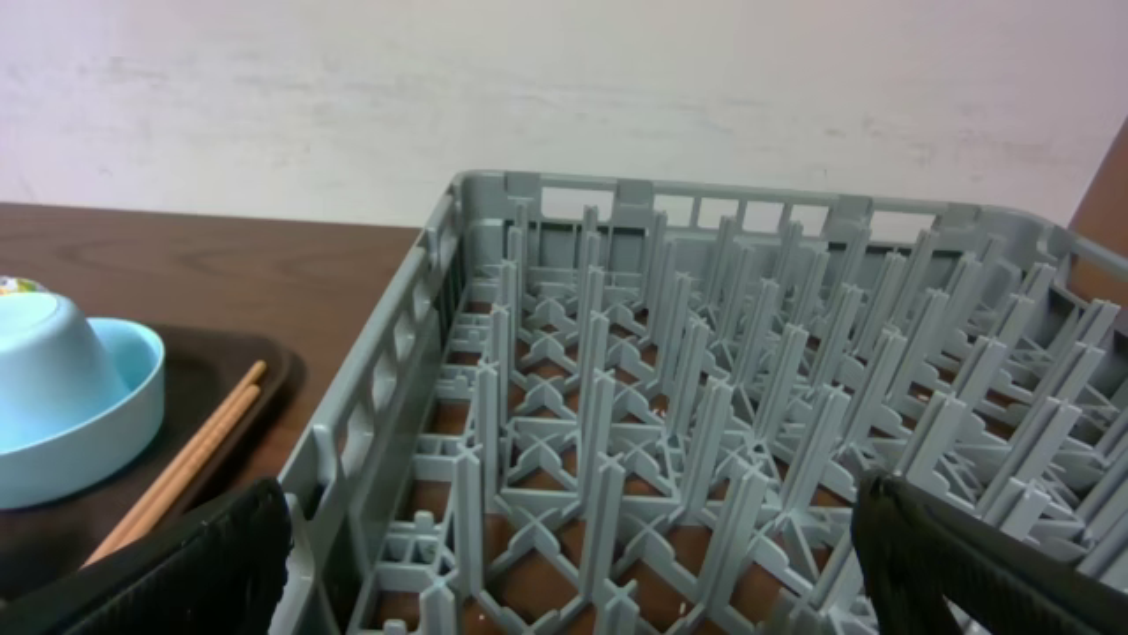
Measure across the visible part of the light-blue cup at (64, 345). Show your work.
Actual span ≈ 6.5 cm
Edges: (64, 297), (64, 429)
Span in the image = 429 − 297 = 132 px
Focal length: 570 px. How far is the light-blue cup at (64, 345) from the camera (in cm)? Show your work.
Distance from the camera = focal length × actual span / span in the image = 570 × 6.5 / 132 = 28.1 cm
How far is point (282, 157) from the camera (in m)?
0.575
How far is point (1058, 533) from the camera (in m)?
0.294
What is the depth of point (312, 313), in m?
0.458
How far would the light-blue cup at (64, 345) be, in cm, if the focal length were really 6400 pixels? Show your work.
Distance from the camera = focal length × actual span / span in the image = 6400 × 6.5 / 132 = 315.2 cm
